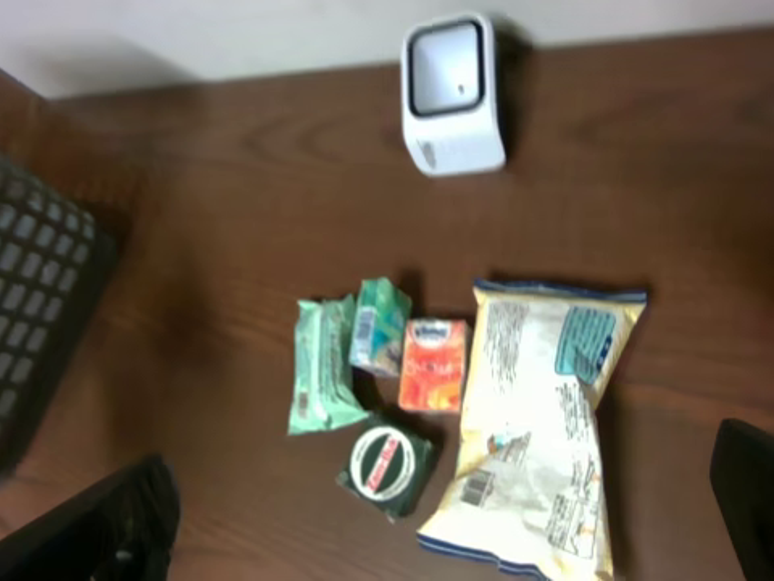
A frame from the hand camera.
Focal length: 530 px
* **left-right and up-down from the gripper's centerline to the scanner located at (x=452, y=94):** 0.019 m to the right, then 0.035 m up
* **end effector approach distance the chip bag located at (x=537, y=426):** 0.218 m
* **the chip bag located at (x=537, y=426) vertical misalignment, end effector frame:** 0.166 m down
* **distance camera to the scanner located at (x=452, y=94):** 0.460 m
